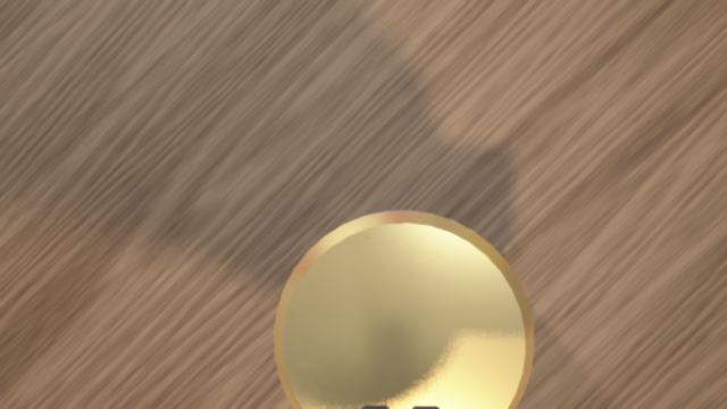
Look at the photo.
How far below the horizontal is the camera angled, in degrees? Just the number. 88
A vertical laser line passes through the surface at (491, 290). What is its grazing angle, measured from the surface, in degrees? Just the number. 90
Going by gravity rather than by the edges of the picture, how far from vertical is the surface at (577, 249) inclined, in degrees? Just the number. 90
